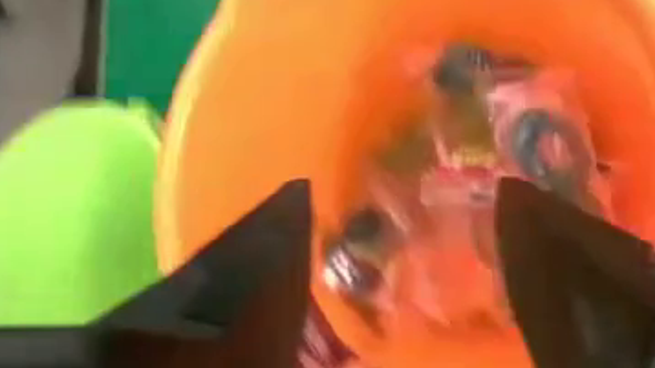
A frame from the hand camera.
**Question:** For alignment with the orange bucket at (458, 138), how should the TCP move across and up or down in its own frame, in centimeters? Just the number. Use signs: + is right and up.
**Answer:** [2.7, -3.6]

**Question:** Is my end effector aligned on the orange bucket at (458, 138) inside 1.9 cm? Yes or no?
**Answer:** no

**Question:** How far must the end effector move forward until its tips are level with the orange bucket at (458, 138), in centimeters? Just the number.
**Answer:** 11.1

